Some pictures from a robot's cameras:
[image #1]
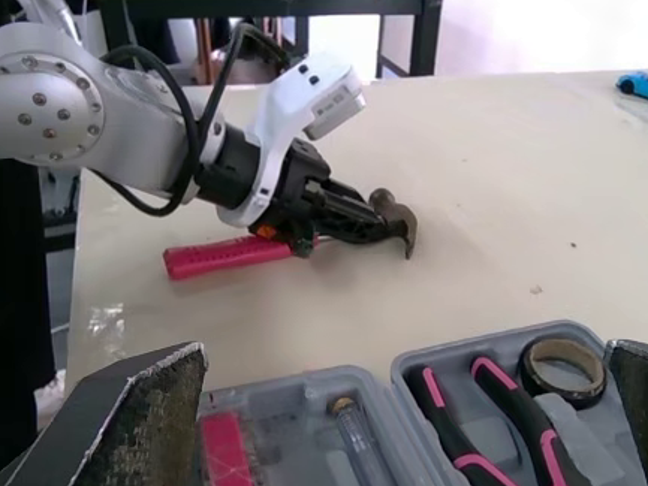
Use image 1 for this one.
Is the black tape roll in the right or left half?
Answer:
right
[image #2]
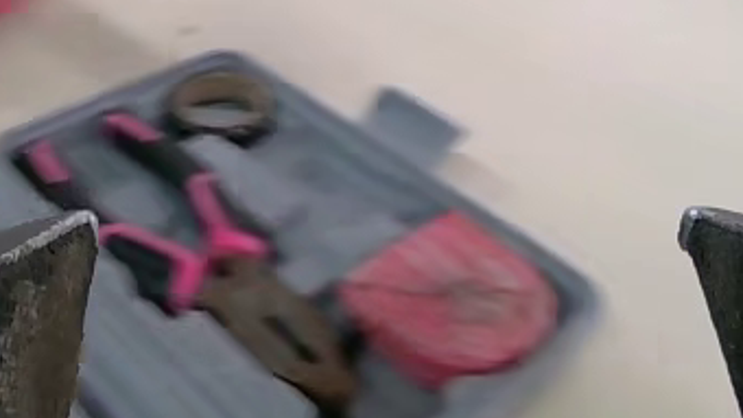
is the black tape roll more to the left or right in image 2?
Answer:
left
